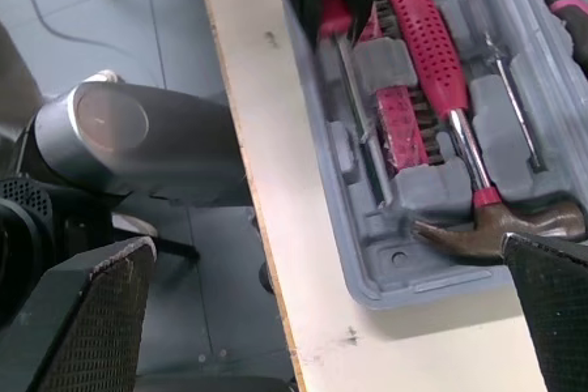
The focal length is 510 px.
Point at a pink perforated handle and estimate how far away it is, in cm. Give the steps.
Pixel: (434, 56)
Opposite edges: (407, 43), (446, 29)
Apparent size = sqrt((446 - 407)^2 + (43 - 29)^2) = 41 px
Actual size ≈ 2.2 cm
Depth = focal length * actual size / apparent size = 510 * 2.2 / 41 = 27.4 cm
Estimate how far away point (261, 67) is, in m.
0.307
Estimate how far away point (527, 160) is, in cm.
24.5
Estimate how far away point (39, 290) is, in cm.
7.2
